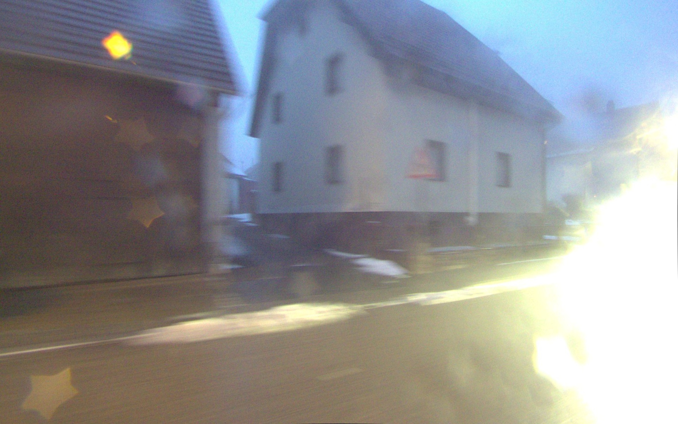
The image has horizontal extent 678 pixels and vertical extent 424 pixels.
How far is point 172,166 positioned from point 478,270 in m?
7.28

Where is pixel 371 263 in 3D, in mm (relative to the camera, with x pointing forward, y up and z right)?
(8802, -1199, 763)

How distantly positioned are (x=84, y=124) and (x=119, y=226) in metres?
1.93

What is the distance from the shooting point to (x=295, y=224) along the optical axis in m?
13.8

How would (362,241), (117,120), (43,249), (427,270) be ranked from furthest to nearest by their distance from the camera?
(362,241), (427,270), (117,120), (43,249)

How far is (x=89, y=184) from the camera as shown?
6582mm

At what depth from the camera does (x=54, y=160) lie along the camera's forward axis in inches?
247

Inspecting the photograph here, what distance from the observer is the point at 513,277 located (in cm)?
779

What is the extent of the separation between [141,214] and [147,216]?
0.11 meters

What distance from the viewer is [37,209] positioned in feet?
20.3

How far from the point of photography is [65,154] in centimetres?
635

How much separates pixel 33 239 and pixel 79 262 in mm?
801

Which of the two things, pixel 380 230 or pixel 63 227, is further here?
pixel 380 230

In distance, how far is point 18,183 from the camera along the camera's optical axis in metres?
6.08

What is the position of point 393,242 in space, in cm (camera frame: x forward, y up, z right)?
(990, -75, 147)

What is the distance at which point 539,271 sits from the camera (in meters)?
8.29

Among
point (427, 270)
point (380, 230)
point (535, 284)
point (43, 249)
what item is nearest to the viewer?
point (43, 249)

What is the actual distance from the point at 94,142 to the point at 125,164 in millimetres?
619

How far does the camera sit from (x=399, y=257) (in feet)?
28.3

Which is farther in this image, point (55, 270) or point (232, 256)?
point (232, 256)

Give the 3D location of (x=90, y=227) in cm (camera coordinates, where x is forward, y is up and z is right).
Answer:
(658, -24, -475)

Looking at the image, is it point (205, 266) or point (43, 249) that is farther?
point (205, 266)

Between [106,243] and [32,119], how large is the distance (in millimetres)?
2406
